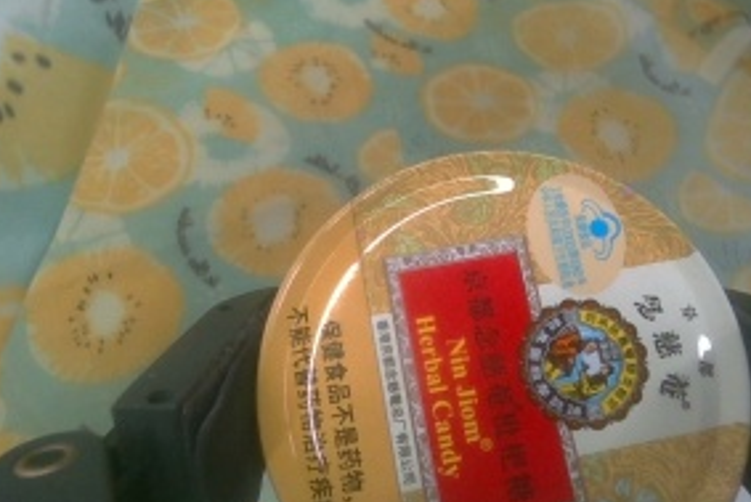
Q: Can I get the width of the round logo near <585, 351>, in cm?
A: 1.5 cm
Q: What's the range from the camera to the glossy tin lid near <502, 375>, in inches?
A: 2.8 in
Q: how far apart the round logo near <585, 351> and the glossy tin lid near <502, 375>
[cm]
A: 1.1 cm
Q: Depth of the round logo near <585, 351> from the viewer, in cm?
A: 7.2 cm
